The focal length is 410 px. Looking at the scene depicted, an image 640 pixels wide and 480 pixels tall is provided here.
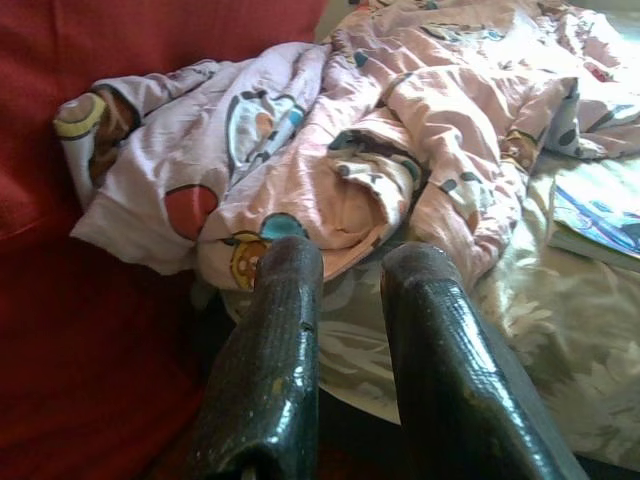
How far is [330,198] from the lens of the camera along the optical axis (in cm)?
42.1

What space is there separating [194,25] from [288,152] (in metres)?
0.222

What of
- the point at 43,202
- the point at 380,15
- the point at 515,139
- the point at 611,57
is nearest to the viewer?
the point at 43,202

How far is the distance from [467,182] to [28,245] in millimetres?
438

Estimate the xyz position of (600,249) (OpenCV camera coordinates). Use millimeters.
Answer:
(278, 8, 393)

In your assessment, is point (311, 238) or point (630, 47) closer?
point (311, 238)

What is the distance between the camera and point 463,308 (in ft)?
0.218

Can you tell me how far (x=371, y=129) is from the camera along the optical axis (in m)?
0.450

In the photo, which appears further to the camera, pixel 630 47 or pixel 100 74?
pixel 630 47

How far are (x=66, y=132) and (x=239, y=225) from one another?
0.185m

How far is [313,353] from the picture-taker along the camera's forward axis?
65 millimetres

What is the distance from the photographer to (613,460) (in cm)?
42.9

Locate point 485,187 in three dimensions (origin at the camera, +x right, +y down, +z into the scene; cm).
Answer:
(16.9, -5.5, 40.8)

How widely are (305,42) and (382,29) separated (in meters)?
0.235

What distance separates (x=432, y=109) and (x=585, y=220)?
208 millimetres

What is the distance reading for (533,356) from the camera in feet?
1.254

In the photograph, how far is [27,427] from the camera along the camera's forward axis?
0.462 meters

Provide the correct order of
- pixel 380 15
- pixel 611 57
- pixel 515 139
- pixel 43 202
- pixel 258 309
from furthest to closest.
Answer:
pixel 380 15
pixel 611 57
pixel 515 139
pixel 43 202
pixel 258 309

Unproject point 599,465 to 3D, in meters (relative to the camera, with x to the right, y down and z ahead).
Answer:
(0.310, 0.248, 0.440)

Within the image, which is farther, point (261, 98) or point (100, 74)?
point (261, 98)

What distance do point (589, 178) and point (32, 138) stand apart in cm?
63.9

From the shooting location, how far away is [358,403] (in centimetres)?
50.7

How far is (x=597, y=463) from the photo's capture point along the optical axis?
43.9 cm
